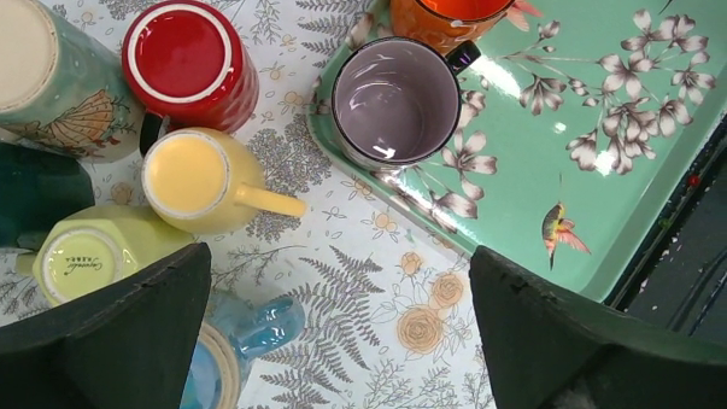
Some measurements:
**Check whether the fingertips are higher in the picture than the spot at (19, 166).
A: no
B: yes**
A

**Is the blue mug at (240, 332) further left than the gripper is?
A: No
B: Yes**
B

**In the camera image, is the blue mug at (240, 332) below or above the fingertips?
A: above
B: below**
B

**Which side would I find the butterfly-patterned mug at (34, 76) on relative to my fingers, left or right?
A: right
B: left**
B

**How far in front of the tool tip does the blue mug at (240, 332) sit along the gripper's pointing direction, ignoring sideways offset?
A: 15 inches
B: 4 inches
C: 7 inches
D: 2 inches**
D

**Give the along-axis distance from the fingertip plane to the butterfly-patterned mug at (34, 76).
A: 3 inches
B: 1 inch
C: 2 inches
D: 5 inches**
D

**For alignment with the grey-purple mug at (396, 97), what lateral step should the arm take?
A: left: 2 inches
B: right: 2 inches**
B

